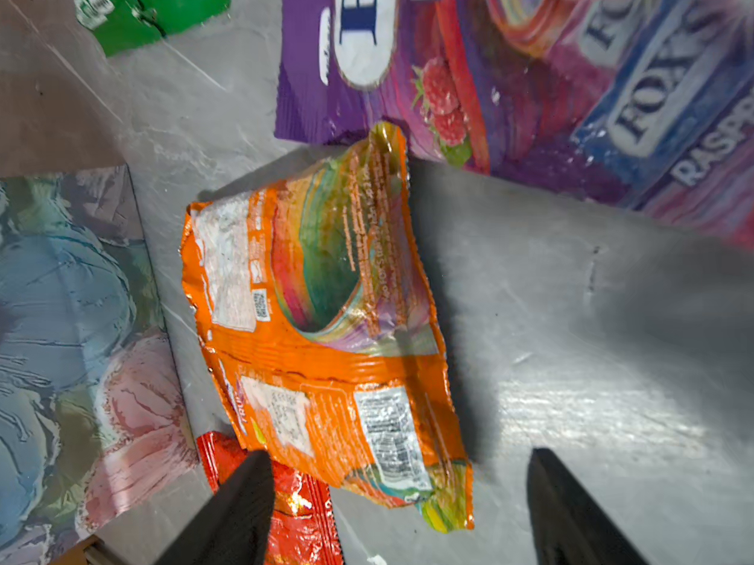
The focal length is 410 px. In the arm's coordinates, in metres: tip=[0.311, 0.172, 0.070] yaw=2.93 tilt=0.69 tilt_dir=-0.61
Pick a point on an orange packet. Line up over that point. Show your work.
Orange packet: pixel (327, 339)
Where the gripper would land: (494, 367)
Gap right in the image ≈ -0.044 m
Gap up in the image ≈ 0.010 m
Image right, in the arm's axes = (cos(yaw), sin(yaw)) = (cos(2.93), sin(2.93)) = (-0.978, 0.210)
Image up, in the arm's axes = (-sin(yaw), cos(yaw)) = (-0.210, -0.978)
Move = gap right × image right + gap up × image up = -0.044 × (-0.978, 0.210) + 0.010 × (-0.210, -0.978) = (0.041, -0.019) m
New position = tip + move = (0.311, 0.172) + (0.041, -0.019) = (0.352, 0.153) m
Distance to move = √(0.041² + (-0.019)²) = 0.045 m
Lined up before the move (within 0.02 m)? 0.045 ≥ 0.02, so no
